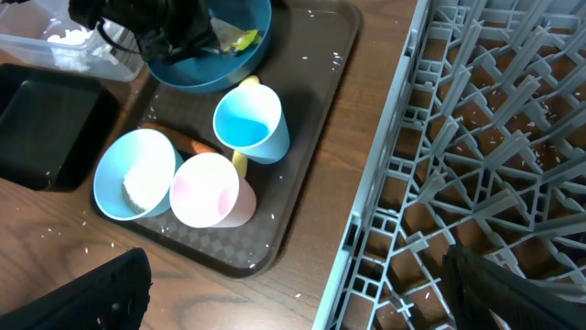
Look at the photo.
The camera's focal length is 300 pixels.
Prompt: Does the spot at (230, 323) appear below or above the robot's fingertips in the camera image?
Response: below

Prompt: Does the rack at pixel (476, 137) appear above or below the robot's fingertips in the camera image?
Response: above

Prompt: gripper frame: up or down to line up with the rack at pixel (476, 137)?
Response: down

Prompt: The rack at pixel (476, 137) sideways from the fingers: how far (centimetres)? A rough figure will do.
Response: right by 21 cm

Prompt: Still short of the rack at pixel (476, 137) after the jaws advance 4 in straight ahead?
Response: yes

